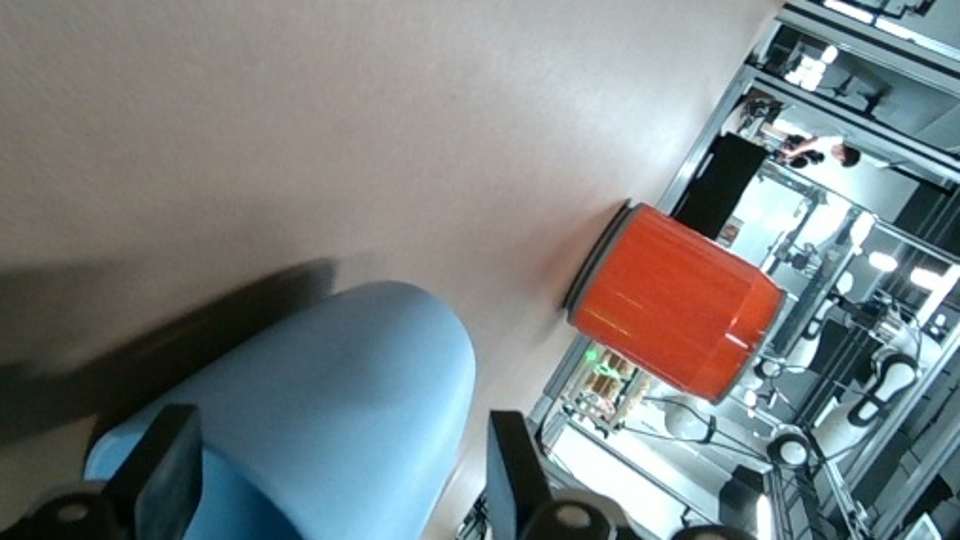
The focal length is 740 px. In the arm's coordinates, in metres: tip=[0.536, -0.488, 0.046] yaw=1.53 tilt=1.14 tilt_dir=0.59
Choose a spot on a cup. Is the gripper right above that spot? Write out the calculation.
Cup: at (330, 414)
Where the gripper would land: (331, 459)
Offset right in the image ≈ 0.008 m
Offset up in the image ≈ -0.003 m
Image right, in the arm's axes = (cos(yaw), sin(yaw)) = (cos(1.53), sin(1.53)) = (0.041, 0.999)
Image up, in the arm's axes = (-sin(yaw), cos(yaw)) = (-0.999, 0.041)
Move = offset right × image right + offset up × image up = 0.008 × (0.041, 0.999) + (-0.003) × (-0.999, 0.041) = (0.003, 0.008) m
Goal = tip + move = (0.536, -0.488) + (0.003, 0.008) = (0.539, -0.480) m
Distance to move = √(0.003² + 0.008²) = 0.009 m
Lined up (within 0.02 m)? 0.009 < 0.02, so yes
